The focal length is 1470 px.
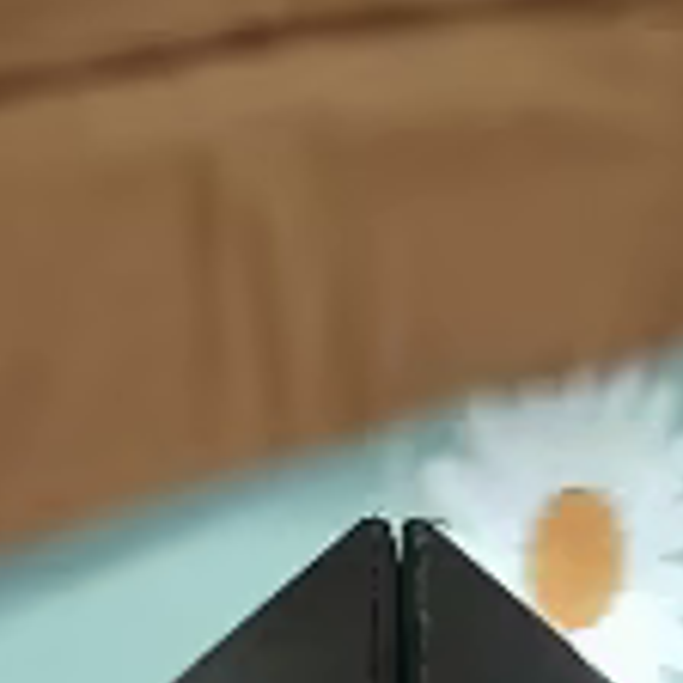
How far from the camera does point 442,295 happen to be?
364mm

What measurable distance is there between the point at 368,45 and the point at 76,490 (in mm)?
129

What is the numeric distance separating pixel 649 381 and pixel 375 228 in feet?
0.350

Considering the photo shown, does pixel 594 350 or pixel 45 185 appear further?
pixel 594 350

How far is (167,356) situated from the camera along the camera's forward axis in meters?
0.315

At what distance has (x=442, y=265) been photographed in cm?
36.5

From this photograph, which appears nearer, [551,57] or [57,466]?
[57,466]

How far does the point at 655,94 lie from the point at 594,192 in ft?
0.129

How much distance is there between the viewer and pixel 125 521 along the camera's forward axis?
30.7cm

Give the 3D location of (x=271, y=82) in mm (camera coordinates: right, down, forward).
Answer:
(-16, -59, 335)

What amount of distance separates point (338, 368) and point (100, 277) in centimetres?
6.4

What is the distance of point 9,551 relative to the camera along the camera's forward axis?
0.291 m

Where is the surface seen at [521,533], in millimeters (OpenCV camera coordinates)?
(47, 50, 378)

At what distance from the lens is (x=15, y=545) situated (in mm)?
292

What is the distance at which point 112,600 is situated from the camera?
304 millimetres

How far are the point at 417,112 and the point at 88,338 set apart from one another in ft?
0.351

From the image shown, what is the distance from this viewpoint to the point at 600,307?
40.0cm

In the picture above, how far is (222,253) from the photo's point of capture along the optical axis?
1.067ft

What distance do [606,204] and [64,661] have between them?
0.641 feet

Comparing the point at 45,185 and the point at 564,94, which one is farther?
the point at 564,94

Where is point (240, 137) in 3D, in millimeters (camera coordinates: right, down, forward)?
(-22, -46, 329)
